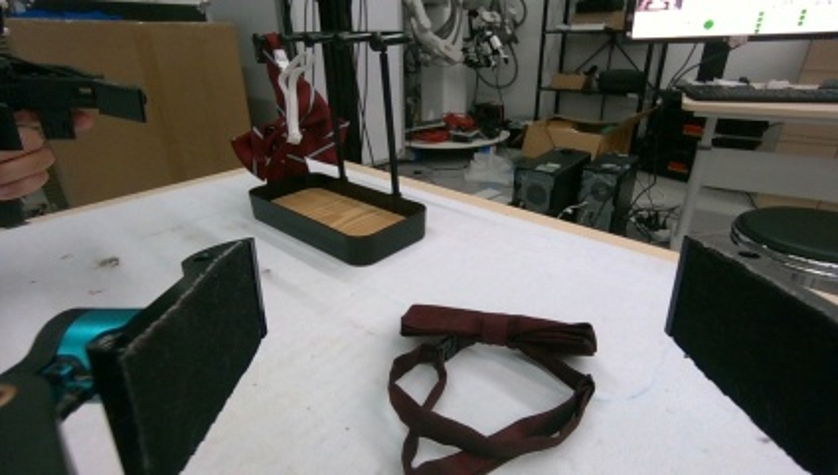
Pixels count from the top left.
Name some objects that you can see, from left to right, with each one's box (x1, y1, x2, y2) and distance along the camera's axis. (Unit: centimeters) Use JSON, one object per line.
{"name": "cardboard box", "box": [8, 20, 251, 206], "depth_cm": 177.3}
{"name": "black tray organizer", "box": [249, 32, 425, 265], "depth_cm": 44.7}
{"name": "maroon bow tie", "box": [389, 305, 597, 475], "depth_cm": 25.0}
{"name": "cardboard box", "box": [522, 109, 654, 158], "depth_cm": 233.7}
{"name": "cardboard box", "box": [549, 73, 591, 91], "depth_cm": 284.0}
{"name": "cardboard box", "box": [571, 10, 625, 32], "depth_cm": 262.2}
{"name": "black keyboard", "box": [680, 85, 838, 103], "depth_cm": 124.9}

